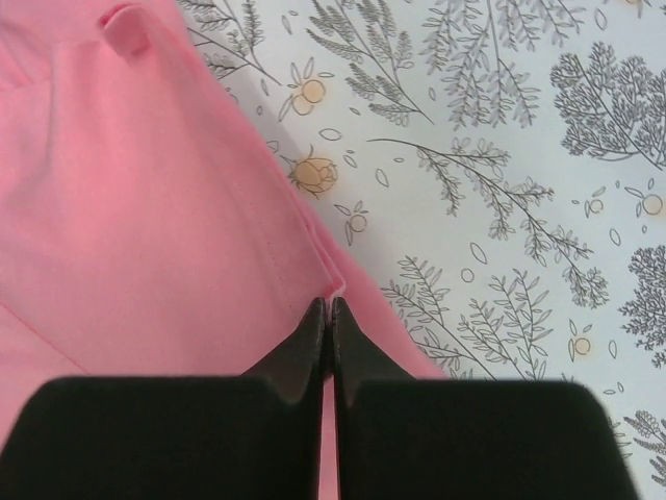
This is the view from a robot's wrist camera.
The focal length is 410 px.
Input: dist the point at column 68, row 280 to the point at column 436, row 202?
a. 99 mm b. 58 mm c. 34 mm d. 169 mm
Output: d
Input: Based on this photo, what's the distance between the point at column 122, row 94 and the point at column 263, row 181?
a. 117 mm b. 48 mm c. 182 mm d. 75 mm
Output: d
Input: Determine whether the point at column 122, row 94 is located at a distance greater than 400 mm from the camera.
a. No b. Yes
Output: a
